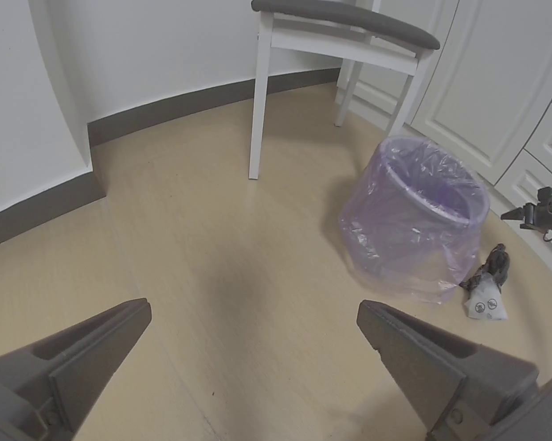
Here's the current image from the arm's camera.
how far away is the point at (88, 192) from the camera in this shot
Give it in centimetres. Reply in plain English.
The camera is separated from the point at (88, 192) by 46.4 centimetres.
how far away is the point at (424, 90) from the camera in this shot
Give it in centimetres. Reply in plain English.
The camera is separated from the point at (424, 90) by 69.0 centimetres.
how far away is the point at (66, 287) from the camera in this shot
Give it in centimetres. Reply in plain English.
The camera is separated from the point at (66, 287) by 35.7 centimetres.
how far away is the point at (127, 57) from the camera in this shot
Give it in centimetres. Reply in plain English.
The camera is separated from the point at (127, 57) by 50.2 centimetres.
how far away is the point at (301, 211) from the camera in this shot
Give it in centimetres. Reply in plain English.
The camera is separated from the point at (301, 211) by 57.7 centimetres.
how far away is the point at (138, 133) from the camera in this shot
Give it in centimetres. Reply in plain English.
The camera is separated from the point at (138, 133) by 68.9 centimetres.
